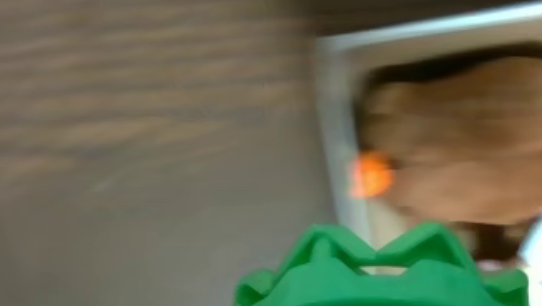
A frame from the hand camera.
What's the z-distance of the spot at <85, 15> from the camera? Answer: 12.7 inches.
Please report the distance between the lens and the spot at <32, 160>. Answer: 12.7 inches.
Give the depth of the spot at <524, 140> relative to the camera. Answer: 8.5 inches.
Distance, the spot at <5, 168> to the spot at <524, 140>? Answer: 10.6 inches.
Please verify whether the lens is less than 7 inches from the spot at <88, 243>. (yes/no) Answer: No.
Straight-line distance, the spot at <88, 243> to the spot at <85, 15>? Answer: 4.9 inches.
